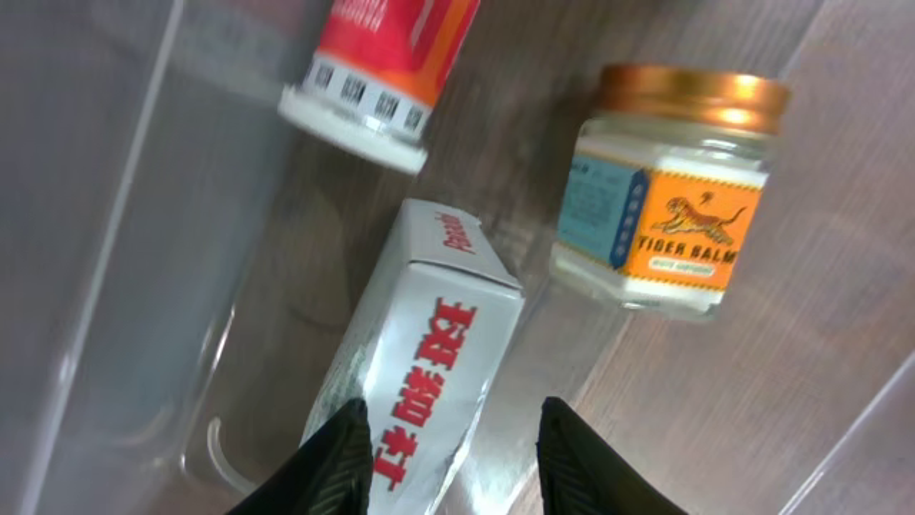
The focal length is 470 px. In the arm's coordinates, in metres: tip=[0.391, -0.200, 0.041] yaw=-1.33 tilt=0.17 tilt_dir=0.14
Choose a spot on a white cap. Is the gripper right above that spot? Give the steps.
White cap: at (382, 149)
Where the gripper would land: (454, 422)
Offset right in the picture ~ -0.016 m
Offset up in the picture ~ 0.054 m
Picture right, in the arm's axes = (cos(yaw), sin(yaw)) = (cos(-1.33), sin(-1.33)) = (0.238, -0.971)
Picture up, in the arm's axes = (-sin(yaw), cos(yaw)) = (0.971, 0.238)
Move = offset right * picture right + offset up * picture up = -0.016 * (0.238, -0.971) + 0.054 * (0.971, 0.238) = (0.049, 0.028) m
Goal = tip + move = (0.391, -0.200) + (0.049, 0.028) = (0.440, -0.172) m
Length of the move = sqrt(0.049**2 + 0.028**2) = 0.056 m
Lined up (within 0.02 m)? 0.056 >= 0.02, so no
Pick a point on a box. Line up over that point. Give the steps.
Box: at (423, 345)
Where the gripper would land: (454, 422)
Offset right in the picture ~ -0.007 m
Offset up in the picture ~ 0.018 m
Picture right, in the arm's axes = (cos(yaw), sin(yaw)) = (cos(-1.33), sin(-1.33)) = (0.238, -0.971)
Picture up, in the arm's axes = (-sin(yaw), cos(yaw)) = (0.971, 0.238)
Move = offset right * picture right + offset up * picture up = -0.007 * (0.238, -0.971) + 0.018 * (0.971, 0.238) = (0.016, 0.011) m
Goal = tip + move = (0.391, -0.200) + (0.016, 0.011) = (0.407, -0.189) m
Length of the move = sqrt(0.016**2 + 0.011**2) = 0.019 m
Lined up already (within 0.02 m)? 0.019 < 0.02, so yes
